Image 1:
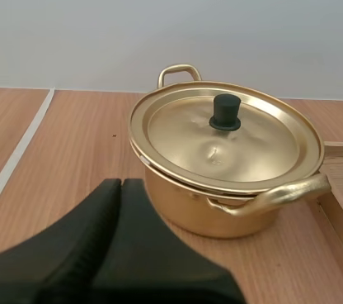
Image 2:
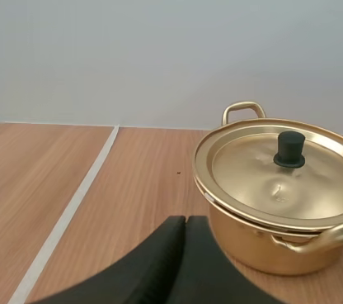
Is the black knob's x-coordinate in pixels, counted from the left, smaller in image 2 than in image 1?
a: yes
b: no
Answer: b
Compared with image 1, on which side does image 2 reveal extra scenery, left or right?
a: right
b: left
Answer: b
